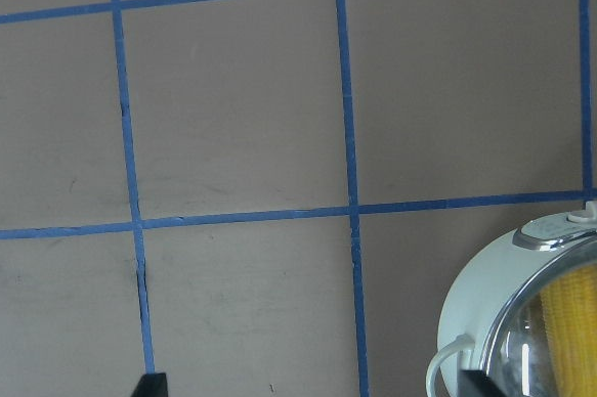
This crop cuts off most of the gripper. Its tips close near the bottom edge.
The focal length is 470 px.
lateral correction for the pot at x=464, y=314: Right
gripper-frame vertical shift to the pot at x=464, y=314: Down by 63 mm
